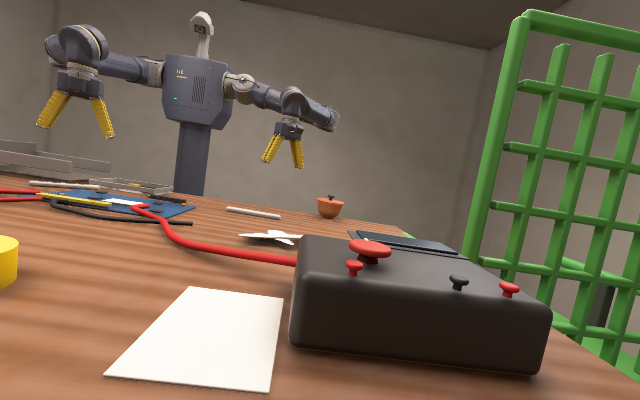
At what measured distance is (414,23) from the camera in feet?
10.907

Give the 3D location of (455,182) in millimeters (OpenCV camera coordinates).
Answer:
(1825, -236, 3836)

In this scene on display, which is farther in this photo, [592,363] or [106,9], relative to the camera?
[106,9]

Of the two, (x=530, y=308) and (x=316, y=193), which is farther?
(x=316, y=193)

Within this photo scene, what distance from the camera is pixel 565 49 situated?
640mm

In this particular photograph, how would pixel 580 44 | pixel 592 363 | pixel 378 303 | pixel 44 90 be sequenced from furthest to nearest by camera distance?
1. pixel 44 90
2. pixel 580 44
3. pixel 592 363
4. pixel 378 303

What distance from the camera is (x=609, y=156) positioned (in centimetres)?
201.5

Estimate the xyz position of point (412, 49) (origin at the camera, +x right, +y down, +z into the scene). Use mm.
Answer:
(1174, -1909, 3614)

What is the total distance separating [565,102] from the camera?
243.8 centimetres

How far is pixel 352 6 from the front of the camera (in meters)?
3.191

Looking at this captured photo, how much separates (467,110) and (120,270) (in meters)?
4.190

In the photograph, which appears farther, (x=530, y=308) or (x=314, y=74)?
(x=314, y=74)

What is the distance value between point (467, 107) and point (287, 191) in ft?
8.539

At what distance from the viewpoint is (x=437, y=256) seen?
0.475 meters

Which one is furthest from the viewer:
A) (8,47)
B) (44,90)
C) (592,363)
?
(44,90)

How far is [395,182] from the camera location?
12.447 feet

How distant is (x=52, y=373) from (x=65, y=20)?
4.774m

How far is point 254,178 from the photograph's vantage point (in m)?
3.692

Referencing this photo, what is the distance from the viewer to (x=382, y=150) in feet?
12.261

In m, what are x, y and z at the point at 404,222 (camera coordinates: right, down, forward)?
(1.146, 0.305, 3.862)

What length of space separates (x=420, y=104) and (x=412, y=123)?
0.854 feet

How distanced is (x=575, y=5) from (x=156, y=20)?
432.5 cm

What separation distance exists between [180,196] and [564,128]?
2.976 meters
